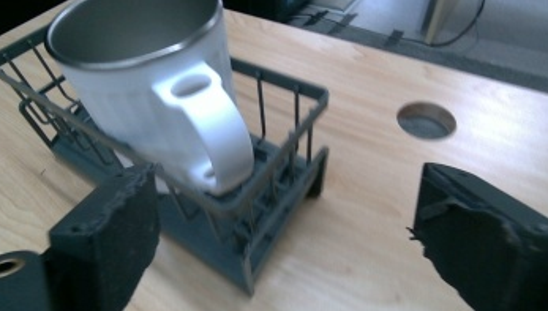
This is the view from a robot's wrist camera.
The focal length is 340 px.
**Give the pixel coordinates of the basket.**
(272, 209)

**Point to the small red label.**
no small red label visible

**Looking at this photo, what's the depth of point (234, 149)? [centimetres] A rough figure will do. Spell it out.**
fifteen centimetres

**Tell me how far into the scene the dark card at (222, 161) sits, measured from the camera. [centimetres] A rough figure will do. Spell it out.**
no dark card visible

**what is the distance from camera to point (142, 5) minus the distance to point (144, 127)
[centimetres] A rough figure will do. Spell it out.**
three centimetres

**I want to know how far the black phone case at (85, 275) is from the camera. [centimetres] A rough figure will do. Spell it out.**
no black phone case in view

